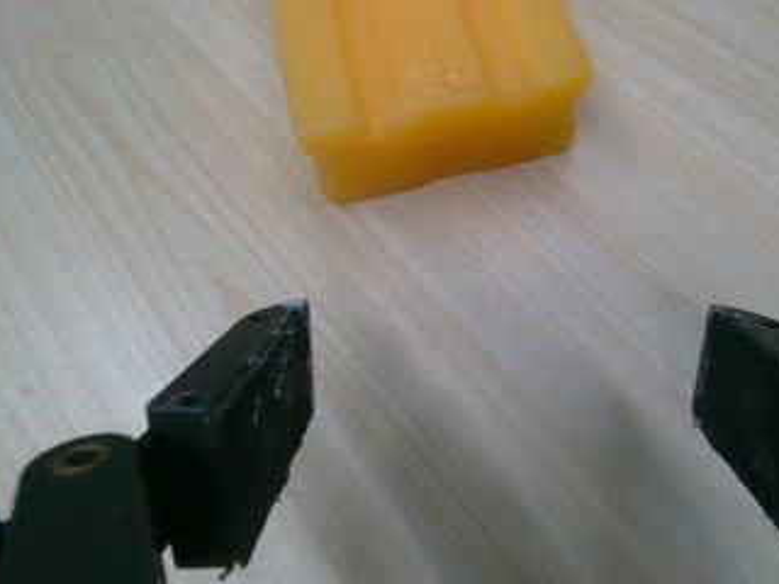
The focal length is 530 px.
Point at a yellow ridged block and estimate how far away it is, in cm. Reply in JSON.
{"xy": [436, 83], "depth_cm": 12.2}
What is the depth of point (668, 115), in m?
0.153
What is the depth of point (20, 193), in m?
0.151
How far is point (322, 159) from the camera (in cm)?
12.4
